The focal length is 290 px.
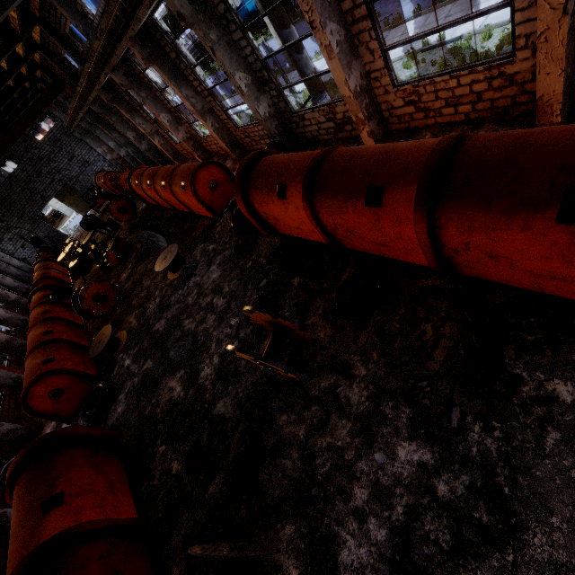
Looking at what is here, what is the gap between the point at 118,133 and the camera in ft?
87.6

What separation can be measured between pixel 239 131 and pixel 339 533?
1608 centimetres

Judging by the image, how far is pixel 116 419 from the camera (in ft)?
34.1

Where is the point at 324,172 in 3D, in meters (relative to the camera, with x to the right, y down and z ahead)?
(0.87, -2.68, 6.68)

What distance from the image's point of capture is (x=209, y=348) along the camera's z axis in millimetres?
9555

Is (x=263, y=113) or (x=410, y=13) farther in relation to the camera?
(x=410, y=13)

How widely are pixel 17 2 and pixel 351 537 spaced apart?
73.3 ft

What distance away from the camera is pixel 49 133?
3369cm

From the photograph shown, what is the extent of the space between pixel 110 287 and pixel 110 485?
10533mm

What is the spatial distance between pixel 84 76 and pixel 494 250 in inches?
930

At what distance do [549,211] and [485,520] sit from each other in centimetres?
426

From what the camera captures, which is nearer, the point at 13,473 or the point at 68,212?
the point at 13,473

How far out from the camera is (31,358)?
12.6 meters

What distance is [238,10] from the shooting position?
3291cm

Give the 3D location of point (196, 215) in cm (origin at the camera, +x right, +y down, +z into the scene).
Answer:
(-497, -394, 1566)

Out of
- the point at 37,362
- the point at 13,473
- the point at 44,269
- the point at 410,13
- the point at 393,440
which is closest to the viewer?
the point at 393,440

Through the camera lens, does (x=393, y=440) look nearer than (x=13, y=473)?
Yes

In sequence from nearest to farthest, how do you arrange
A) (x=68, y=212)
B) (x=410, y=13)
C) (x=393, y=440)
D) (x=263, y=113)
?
(x=393, y=440), (x=263, y=113), (x=410, y=13), (x=68, y=212)

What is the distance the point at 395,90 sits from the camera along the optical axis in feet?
26.7

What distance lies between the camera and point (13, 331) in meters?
21.4

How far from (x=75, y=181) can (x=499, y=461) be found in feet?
153

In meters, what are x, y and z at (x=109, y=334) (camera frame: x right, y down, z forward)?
(-7.86, 2.08, 12.67)

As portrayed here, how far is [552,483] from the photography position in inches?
149
